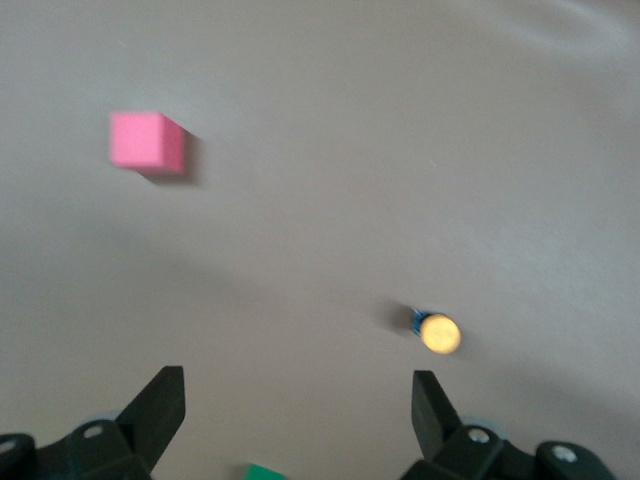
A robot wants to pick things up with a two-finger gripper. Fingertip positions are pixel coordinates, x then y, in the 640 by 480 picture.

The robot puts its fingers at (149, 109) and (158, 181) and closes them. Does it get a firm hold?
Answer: Yes

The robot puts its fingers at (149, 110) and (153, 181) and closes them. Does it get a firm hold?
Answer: Yes

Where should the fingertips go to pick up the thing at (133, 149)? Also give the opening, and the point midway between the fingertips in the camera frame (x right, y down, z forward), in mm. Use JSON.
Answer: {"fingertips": [[147, 180], [151, 109]], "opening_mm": 87, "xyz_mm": [-212, -122, 471]}

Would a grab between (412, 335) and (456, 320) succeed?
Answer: Yes

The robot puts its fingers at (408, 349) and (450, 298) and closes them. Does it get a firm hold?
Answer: Yes

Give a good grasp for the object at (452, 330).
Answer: [[415, 346], [454, 310]]

